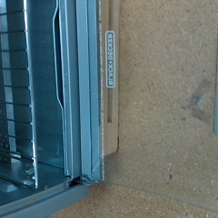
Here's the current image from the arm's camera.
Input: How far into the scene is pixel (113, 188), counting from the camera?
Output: 406 millimeters
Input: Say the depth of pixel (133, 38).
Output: 354 millimeters
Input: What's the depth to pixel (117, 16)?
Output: 357 millimeters
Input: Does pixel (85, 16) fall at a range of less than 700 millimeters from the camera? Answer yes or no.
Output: yes
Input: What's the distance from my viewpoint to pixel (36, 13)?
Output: 344 millimeters
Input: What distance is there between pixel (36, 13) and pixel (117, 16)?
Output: 99 millimeters
